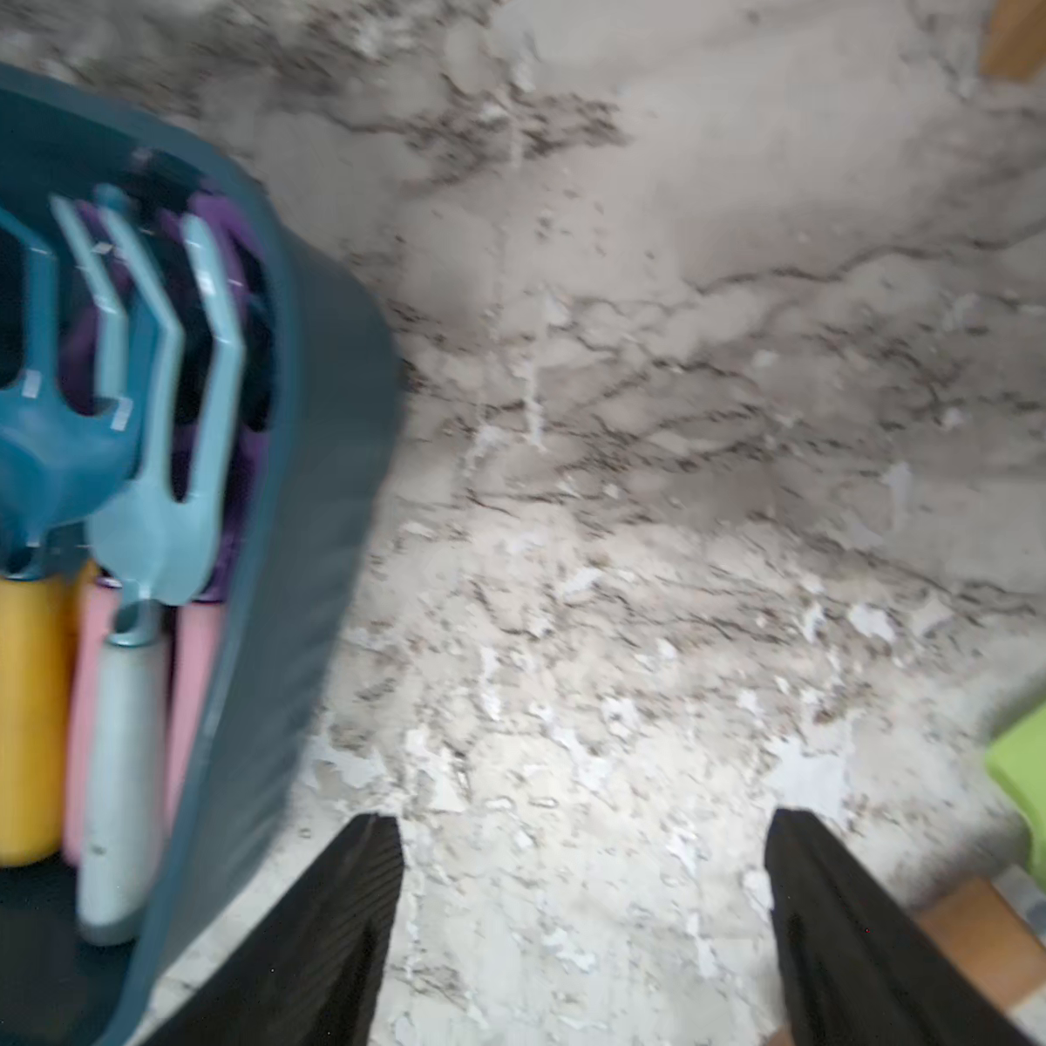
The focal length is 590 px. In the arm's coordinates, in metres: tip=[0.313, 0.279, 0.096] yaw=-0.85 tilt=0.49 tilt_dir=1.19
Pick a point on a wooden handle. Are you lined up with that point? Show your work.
Wooden handle: at (971, 924)
Where the gripper would land: (633, 689)
Error right in the picture ≈ 0.086 m
Error up in the picture ≈ -0.045 m
Picture right, in the arm's axes = (cos(yaw), sin(yaw)) = (cos(-0.85), sin(-0.85)) = (0.660, -0.751)
Picture up, in the arm's axes = (-sin(yaw), cos(yaw)) = (0.751, 0.660)
Move = error right × picture right + error up × picture up = 0.086 × (0.660, -0.751) + (-0.045) × (0.751, 0.660) = (0.023, -0.094) m
Target = tip + move = (0.313, 0.279) + (0.023, -0.094) = (0.336, 0.185) m
Length of the move = √(0.023² + (-0.094)²) = 0.097 m
Lined up (within 0.02 m)? 0.097 ≥ 0.02, so no
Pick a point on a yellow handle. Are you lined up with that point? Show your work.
Yellow handle: at (6, 738)
Where the gripper would land: (633, 689)
Error right in the picture ≈ -0.200 m
Error up in the picture ≈ -0.020 m
Picture right, in the arm's axes = (cos(yaw), sin(yaw)) = (cos(-0.85), sin(-0.85)) = (0.660, -0.751)
Picture up, in the arm's axes = (-sin(yaw), cos(yaw)) = (0.751, 0.660)
Move = error right × picture right + error up × picture up = -0.200 × (0.660, -0.751) + (-0.020) × (0.751, 0.660) = (-0.147, 0.137) m
Target = tip + move = (0.313, 0.279) + (-0.147, 0.137) = (0.166, 0.416) m
Length of the move = √((-0.147)² + 0.137²) = 0.201 m
Lined up (within 0.02 m)? 0.201 ≥ 0.02, so no
